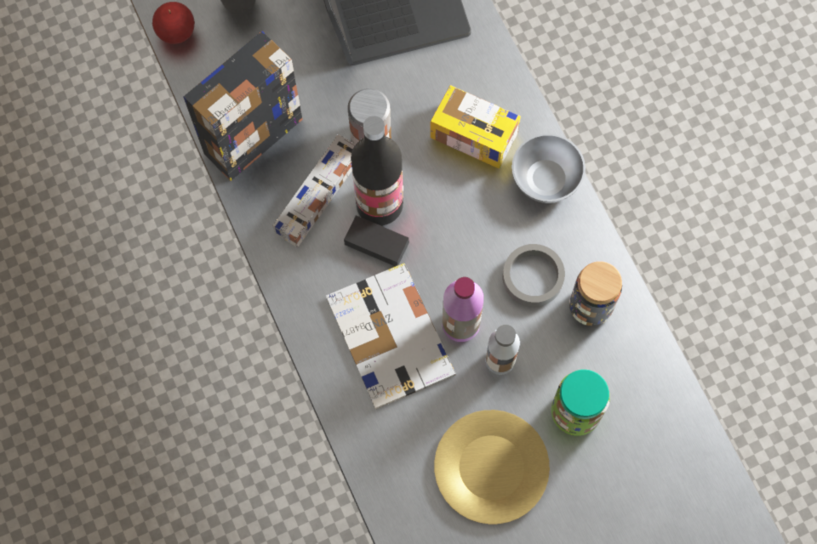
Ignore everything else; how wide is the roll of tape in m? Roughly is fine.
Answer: 0.1 m.
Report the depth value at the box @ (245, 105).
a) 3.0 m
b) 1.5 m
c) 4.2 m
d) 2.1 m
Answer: d) 2.1 m
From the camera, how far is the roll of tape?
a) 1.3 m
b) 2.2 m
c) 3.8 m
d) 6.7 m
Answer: b) 2.2 m
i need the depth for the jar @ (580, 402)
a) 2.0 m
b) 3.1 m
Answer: a) 2.0 m
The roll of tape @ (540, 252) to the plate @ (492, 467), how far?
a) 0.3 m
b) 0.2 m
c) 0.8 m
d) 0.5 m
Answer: a) 0.3 m
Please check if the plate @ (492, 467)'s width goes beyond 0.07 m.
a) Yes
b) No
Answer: a) Yes
